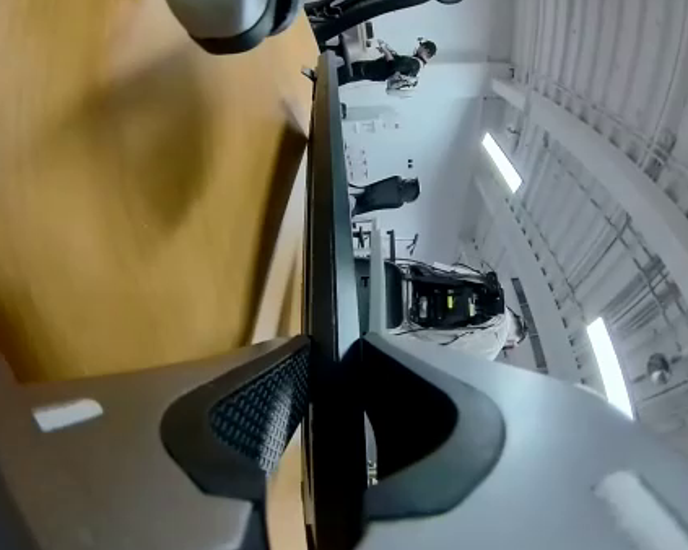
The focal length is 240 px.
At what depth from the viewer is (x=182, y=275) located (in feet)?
0.405

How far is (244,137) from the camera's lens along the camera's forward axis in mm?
169

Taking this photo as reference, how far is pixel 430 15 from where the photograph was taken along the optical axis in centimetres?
192.3

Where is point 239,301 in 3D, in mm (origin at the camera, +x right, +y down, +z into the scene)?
(-78, 22, 179)

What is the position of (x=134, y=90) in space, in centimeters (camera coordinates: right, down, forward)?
(-10.0, -7.9, 7.1)

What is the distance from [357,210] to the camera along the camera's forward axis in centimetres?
231.8

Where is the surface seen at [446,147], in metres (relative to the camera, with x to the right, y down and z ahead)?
(1.768, -2.094, 3.568)

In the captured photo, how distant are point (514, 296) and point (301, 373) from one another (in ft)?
13.709

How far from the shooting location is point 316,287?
4.59 inches

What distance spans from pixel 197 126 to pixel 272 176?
4.18 inches

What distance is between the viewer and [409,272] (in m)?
1.019

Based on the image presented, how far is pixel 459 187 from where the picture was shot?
4.168 metres

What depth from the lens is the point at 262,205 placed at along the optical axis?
206 millimetres

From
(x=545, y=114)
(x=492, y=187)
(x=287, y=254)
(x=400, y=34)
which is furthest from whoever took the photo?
(x=492, y=187)

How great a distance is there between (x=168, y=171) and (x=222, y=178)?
0.154ft

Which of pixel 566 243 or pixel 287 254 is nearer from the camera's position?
pixel 287 254

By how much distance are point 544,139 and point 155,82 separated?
3.632 m

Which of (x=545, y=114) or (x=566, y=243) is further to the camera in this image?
(x=566, y=243)

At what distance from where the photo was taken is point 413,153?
3752 mm

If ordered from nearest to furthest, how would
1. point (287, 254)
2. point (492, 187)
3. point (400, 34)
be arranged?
point (287, 254) < point (400, 34) < point (492, 187)

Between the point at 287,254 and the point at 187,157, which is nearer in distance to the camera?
the point at 187,157

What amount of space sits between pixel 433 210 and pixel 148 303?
5051 millimetres

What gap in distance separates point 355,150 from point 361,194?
7.062 feet
